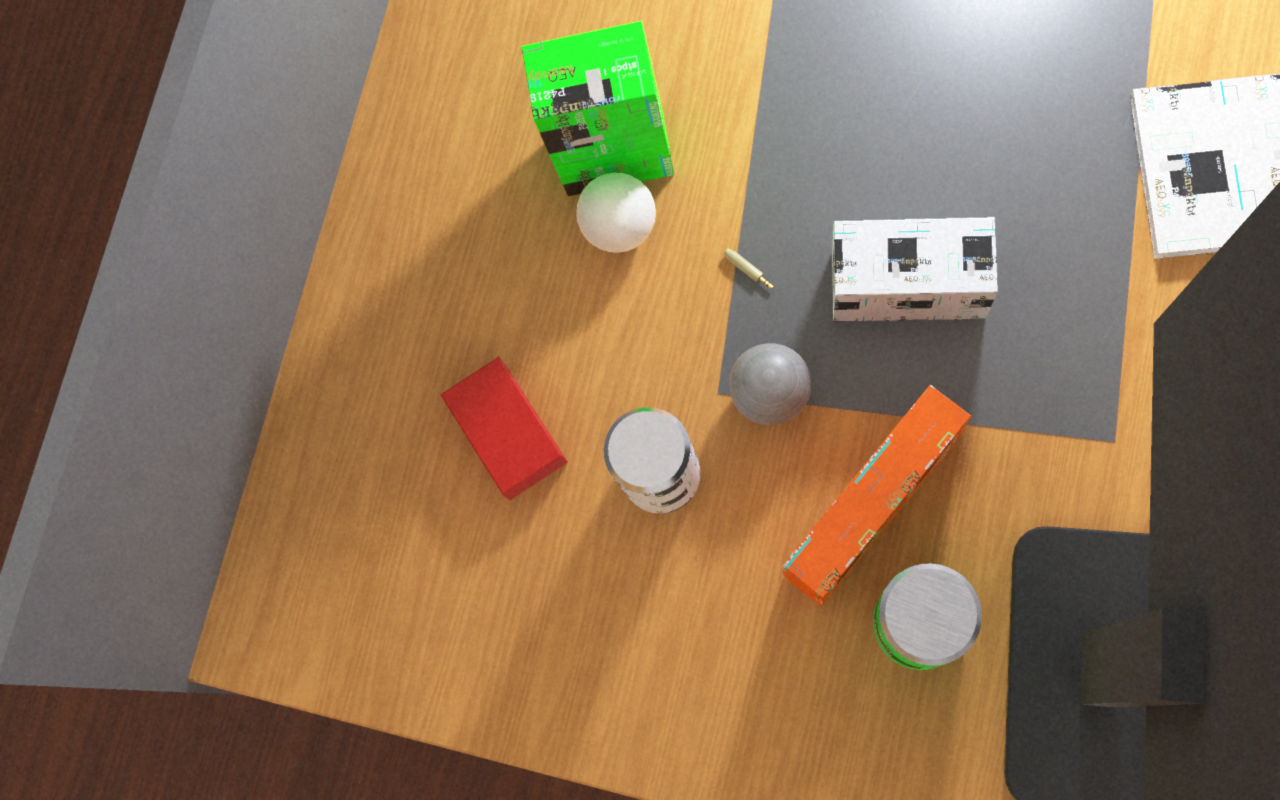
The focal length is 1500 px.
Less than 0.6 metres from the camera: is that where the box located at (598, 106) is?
nope
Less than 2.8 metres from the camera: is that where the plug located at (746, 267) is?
yep
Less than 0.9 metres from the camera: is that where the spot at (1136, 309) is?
nope
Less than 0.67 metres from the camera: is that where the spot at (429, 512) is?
nope
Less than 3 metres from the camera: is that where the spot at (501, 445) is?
yep
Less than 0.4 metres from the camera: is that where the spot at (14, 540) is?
nope
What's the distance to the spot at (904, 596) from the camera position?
The spot at (904, 596) has a depth from the camera of 1.09 metres.
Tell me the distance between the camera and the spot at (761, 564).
Relative to the camera, the spot at (761, 564) sits at a depth of 1.22 metres.
